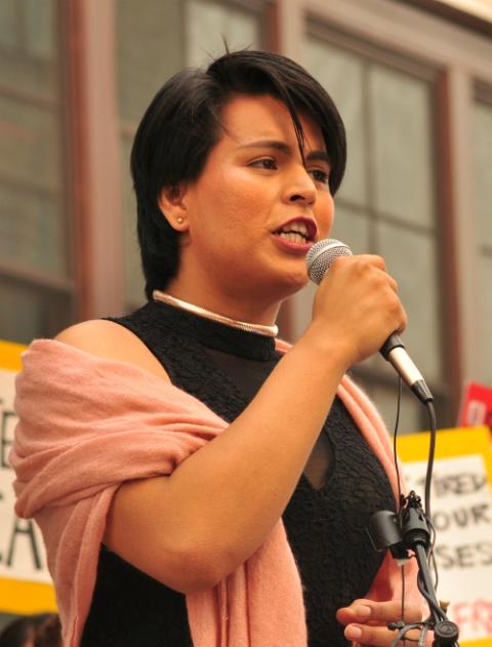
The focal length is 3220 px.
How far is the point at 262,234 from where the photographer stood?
587 cm

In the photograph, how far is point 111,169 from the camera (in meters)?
14.8

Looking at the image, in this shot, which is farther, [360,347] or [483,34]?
[483,34]

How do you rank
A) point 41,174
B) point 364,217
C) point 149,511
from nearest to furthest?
point 149,511
point 41,174
point 364,217

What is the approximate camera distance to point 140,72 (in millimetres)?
15340

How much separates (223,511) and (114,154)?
9635mm

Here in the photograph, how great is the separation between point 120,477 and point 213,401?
466 millimetres

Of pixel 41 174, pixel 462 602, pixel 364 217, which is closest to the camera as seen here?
pixel 462 602

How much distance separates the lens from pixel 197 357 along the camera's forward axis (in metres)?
5.95

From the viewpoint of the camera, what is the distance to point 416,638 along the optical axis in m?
5.49

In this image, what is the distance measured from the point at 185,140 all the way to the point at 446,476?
6.07 m

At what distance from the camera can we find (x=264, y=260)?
5.86 meters

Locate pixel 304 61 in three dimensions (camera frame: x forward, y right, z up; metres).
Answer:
(17.00, 0.31, 1.38)

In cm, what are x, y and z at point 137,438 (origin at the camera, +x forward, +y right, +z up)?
(543, -18, -19)

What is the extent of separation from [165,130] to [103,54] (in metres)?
8.90

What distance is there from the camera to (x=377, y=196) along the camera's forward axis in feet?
57.5

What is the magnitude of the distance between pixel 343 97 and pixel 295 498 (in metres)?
11.8

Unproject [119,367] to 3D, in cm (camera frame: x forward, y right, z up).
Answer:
(562, -22, -8)

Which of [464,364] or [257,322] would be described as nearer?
[257,322]

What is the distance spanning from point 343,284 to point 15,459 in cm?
70

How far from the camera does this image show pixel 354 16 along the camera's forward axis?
17.6 metres

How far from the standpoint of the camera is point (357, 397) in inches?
250

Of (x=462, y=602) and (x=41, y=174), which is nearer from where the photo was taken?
(x=462, y=602)
